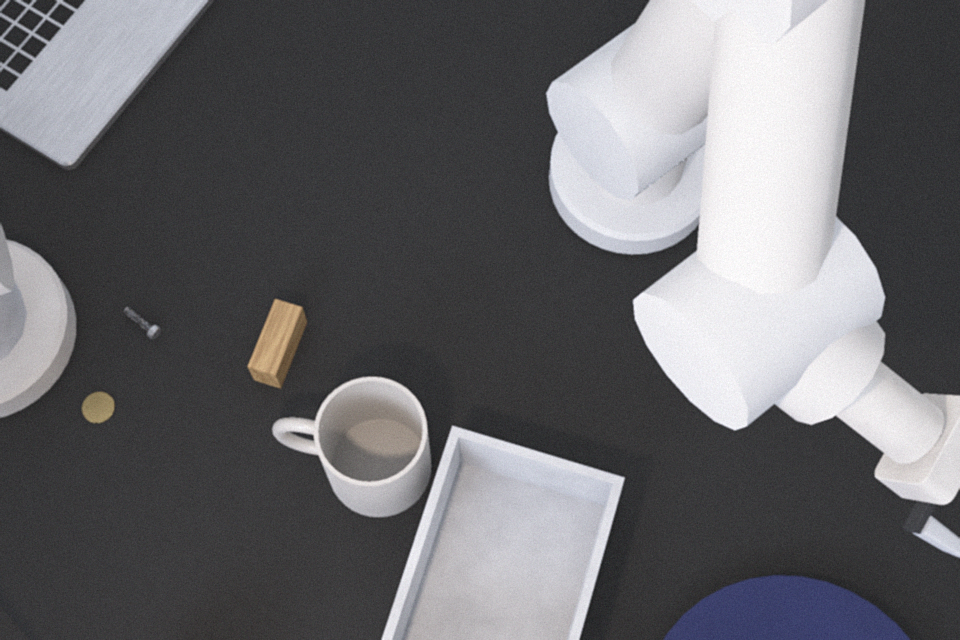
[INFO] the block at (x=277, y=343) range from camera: 1.077 meters.
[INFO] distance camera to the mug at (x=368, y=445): 1.079 meters.
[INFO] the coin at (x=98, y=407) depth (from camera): 1.092 meters.
